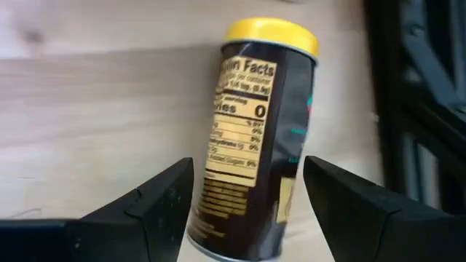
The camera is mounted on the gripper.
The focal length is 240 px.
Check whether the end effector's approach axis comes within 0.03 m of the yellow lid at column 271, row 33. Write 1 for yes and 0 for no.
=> 0
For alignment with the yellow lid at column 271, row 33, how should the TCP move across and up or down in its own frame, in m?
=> Shift 0.006 m to the right and 0.058 m up.
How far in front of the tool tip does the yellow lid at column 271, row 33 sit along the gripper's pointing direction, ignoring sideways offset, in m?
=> Looks like 0.010 m.
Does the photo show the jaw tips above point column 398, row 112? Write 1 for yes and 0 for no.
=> 0.
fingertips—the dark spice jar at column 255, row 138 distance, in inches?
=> Approximately 0.8 in.
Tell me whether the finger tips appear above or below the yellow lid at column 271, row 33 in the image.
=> The finger tips appear below the yellow lid at column 271, row 33 in the image.
